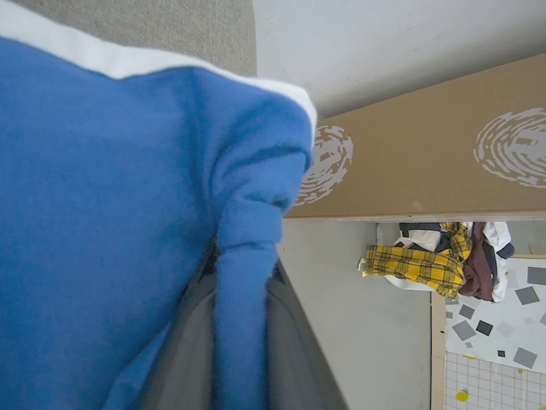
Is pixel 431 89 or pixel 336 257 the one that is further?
pixel 336 257

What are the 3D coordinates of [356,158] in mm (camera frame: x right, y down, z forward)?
(181, -101, 643)

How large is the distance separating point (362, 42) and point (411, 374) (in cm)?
147.0

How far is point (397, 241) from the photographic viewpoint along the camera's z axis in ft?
3.48

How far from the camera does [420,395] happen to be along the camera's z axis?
1448 mm

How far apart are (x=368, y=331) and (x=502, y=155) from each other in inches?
32.77

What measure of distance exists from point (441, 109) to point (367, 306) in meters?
0.79

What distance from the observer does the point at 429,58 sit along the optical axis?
545 millimetres

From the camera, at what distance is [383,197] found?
0.61 m

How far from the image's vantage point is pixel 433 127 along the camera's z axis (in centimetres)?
55.3

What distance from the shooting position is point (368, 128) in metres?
0.63

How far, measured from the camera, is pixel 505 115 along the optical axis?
486 mm

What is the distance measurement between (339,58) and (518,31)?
28.0 centimetres

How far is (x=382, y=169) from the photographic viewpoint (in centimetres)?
61.1

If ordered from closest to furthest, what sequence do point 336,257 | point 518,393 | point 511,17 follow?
1. point 511,17
2. point 336,257
3. point 518,393

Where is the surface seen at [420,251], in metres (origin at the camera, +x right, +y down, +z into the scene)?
(0.487, 0.155, 0.995)

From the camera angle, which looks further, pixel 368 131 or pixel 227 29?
pixel 368 131

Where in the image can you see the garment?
(49, 200)
